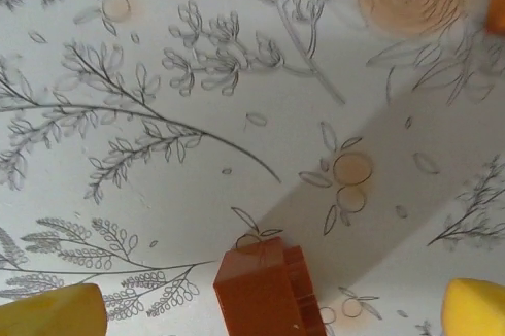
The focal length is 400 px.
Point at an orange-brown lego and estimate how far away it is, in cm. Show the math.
Location: (269, 320)
Edges: (226, 328), (316, 300)
Span in the image = sqrt((316 - 226)^2 + (328 - 300)^2) = 94 px
True span ≈ 2.5 cm
Distance = focal length * true span / span in the image = 400 * 2.5 / 94 = 10.6 cm
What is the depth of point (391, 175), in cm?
13.3
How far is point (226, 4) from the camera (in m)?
0.132
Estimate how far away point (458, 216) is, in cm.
13.3
